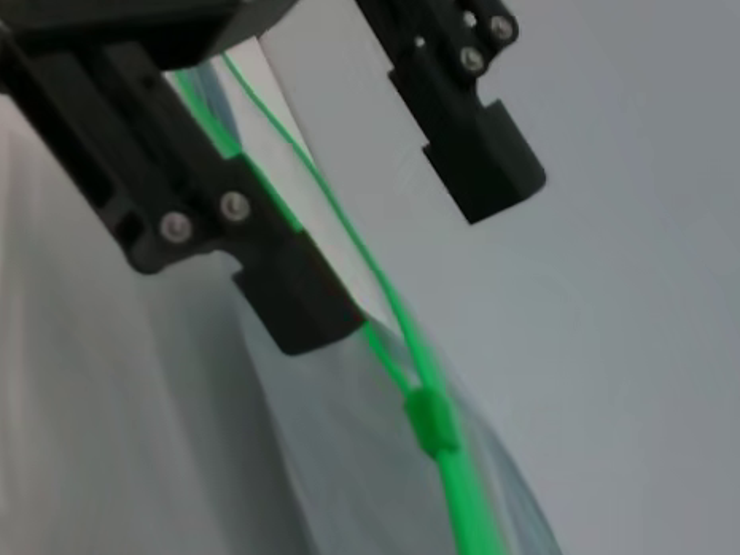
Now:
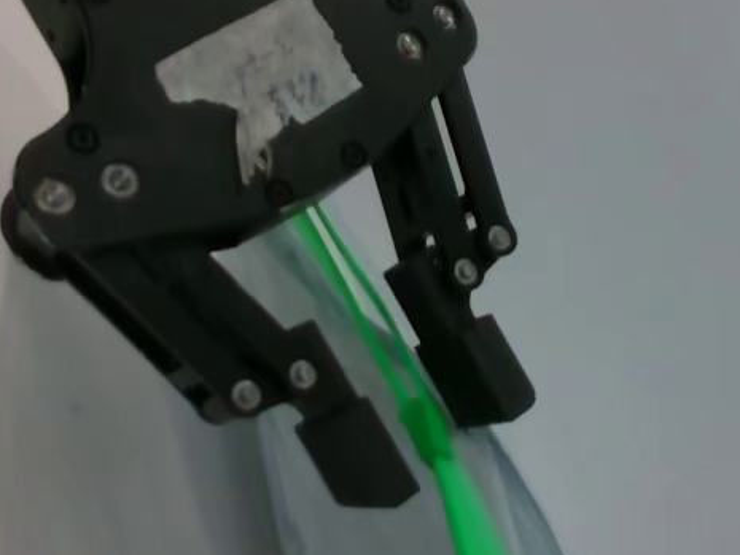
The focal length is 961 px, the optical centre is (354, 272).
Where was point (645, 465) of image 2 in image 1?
[636, 394]
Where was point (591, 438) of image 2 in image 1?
[582, 370]
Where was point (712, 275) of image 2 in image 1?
[700, 202]
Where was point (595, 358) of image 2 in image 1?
[585, 291]
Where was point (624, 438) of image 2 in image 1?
[615, 368]
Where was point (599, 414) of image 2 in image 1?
[589, 346]
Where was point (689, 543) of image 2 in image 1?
[682, 468]
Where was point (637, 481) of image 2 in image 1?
[628, 410]
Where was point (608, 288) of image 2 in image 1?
[596, 220]
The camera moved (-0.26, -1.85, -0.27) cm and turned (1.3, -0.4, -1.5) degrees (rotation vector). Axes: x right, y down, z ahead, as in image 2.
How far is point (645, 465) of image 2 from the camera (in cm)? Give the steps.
Same point in image 1: (636, 394)
Lens distortion: small
Corrected for the turn = (636, 394) rotated by (-1.3, 0.4, 1.5) degrees = (641, 424)
Shift in y = 424 - 465 = -41 px
Pixels from centre = 424 - 272 = 152 px
Depth = (focal length * move down - pixels from centre * move ahead) / shift = (961 * (-1.85) - 152 * (-0.27)) / (-41) = (-1777.85 - (-41.04)) / (-41) = -1736.81 / (-41) = 42.4 cm
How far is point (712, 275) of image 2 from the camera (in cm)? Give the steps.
Same point in image 1: (700, 202)
Lens distortion: small
Corrected for the turn = (700, 202) rotated by (-1.3, 0.4, 1.5) degrees = (709, 233)
Shift in y = 233 - 275 = -42 px
Pixels from centre = 233 - 272 = -39 px
Depth = (focal length * move down - pixels from centre * move ahead) / shift = (961 * (-1.85) - (-39) * (-0.27)) / (-42) = (-1777.85 - 10.53) / (-42) = -1788.38 / (-42) = 42.6 cm
